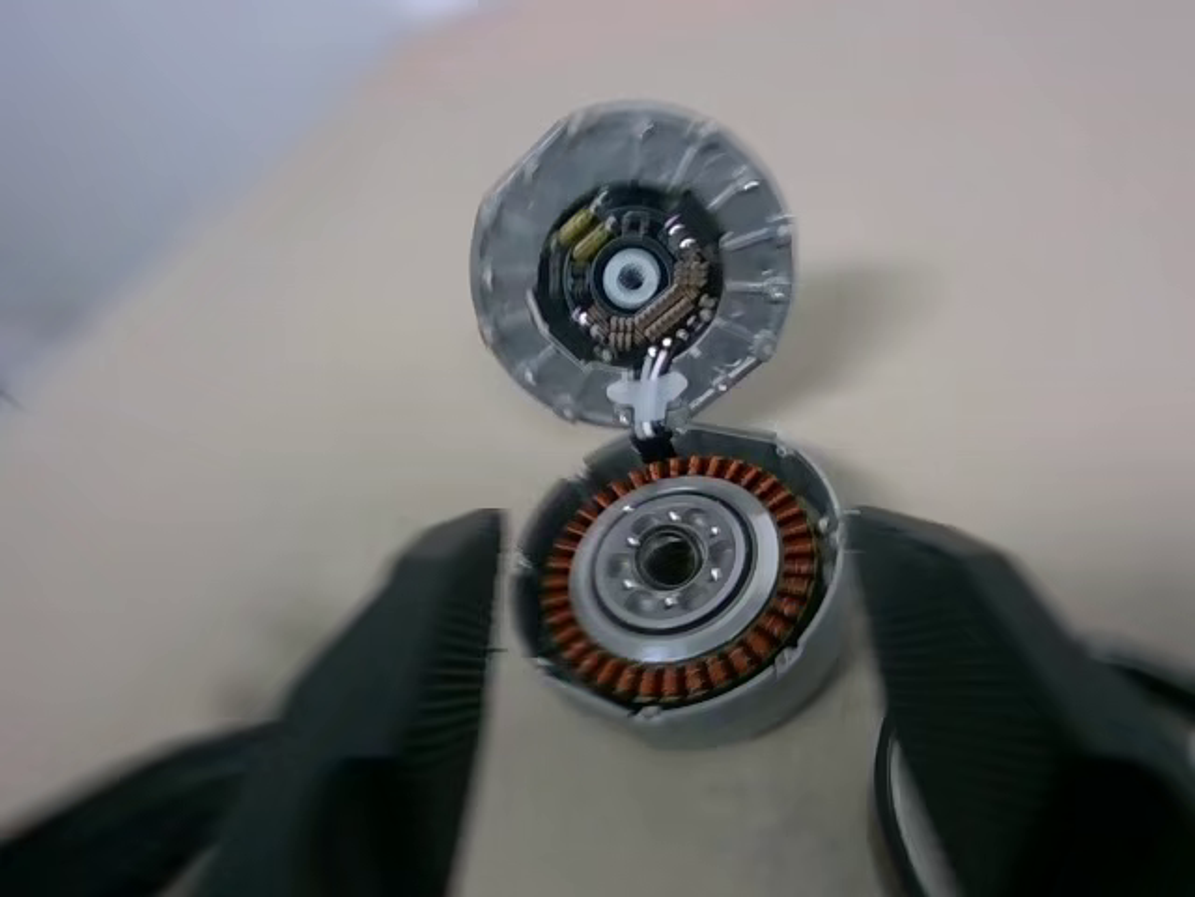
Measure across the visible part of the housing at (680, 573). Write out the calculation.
Physical size ≈ 8.0 cm
Endpoints: (662, 462), (708, 744)
Apparent size = sqrt((708 - 662)^2 + (744 - 462)^2) = 286 px
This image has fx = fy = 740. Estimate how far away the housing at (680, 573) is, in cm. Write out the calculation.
Distance from the camera = focal length * physical size / apparent size = 740 * 8.0 / 286 = 20.7 cm
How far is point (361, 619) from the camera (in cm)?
7.4
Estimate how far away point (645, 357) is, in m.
0.219
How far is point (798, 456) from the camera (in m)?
0.199
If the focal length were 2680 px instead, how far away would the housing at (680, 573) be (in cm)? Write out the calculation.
Distance from the camera = focal length * physical size / apparent size = 2680 * 8.0 / 286 = 75.0 cm
